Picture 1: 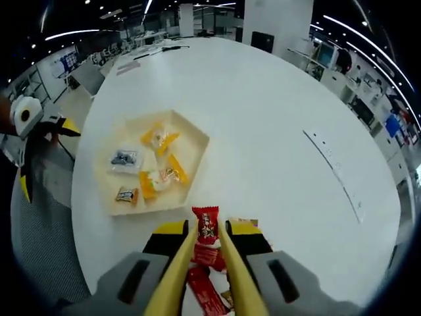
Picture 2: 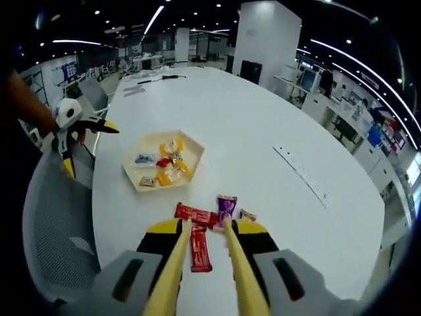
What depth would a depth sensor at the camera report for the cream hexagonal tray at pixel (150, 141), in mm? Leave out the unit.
390

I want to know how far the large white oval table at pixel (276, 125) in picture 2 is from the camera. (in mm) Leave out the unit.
568

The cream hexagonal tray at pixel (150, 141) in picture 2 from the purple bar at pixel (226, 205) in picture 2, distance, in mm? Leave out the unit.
284

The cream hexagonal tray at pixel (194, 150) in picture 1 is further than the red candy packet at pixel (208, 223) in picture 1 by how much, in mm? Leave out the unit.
120

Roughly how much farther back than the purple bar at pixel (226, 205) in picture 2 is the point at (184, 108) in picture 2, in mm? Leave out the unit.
310

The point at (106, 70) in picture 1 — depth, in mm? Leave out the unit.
2918

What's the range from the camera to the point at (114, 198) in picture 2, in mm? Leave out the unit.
267

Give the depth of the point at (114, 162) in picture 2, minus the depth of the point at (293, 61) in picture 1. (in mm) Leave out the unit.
-1438

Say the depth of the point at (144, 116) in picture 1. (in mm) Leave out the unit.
258

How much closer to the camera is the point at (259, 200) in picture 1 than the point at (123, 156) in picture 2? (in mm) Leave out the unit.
160

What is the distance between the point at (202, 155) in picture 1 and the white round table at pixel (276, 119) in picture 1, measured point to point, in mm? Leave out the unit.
225

